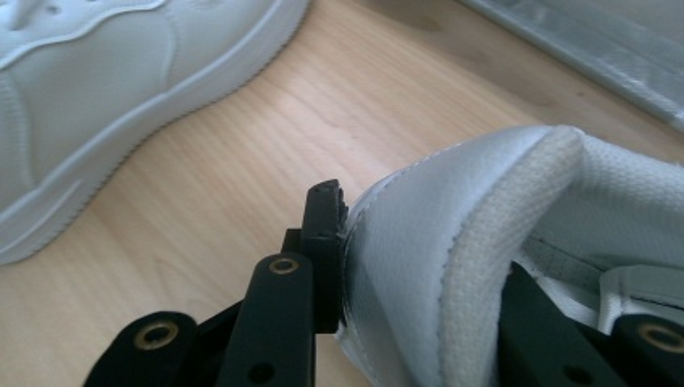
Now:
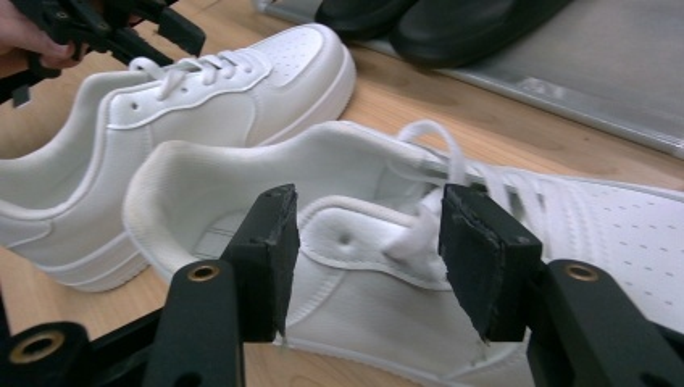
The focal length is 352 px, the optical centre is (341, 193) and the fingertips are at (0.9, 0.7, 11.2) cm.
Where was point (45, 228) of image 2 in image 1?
out of view
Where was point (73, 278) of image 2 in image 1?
out of view
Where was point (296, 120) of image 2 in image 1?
[233, 46]
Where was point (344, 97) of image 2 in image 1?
[297, 11]
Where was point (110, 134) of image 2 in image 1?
out of view
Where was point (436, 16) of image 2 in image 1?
out of view
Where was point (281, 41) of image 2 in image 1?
out of view
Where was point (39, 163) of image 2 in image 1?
out of view
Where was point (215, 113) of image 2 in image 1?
[113, 46]
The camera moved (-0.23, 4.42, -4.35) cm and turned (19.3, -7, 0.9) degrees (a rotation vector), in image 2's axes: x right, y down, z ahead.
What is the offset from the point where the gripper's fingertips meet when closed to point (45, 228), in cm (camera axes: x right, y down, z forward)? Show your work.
Same point in image 1: out of view, so can't triangulate
Estimated depth ≈ 19.4 cm
Right of the camera ≈ -16.5 cm
Down from the camera ≈ 2.0 cm
From the fingertips = (right, down, depth) − fingertips = (-16.5, 2.0, 19.4) − (0.9, 0.7, 11.2) = (-17.4, 1.3, 8.2) cm
Between the fingers? no
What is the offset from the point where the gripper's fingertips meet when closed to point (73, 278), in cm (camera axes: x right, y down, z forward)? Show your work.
Same point in image 1: out of view, so can't triangulate
Estimated depth ≈ 22.6 cm
Right of the camera ≈ -17.4 cm
Down from the camera ≈ 5.5 cm
From the fingertips = (right, down, depth) − fingertips = (-17.4, 5.5, 22.6) − (0.9, 0.7, 11.2) = (-18.3, 4.8, 11.4) cm
Between the fingers? no
